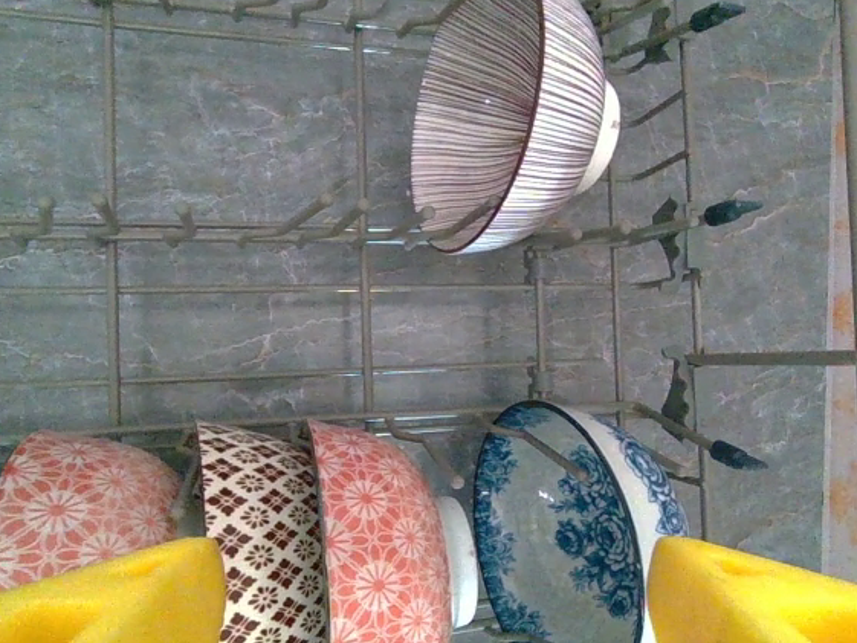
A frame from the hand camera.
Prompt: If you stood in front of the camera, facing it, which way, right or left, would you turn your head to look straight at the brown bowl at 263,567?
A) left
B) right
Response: B

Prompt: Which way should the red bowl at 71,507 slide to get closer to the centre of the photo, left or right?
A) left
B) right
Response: B

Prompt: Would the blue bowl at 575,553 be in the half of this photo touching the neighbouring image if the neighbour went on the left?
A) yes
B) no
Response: B

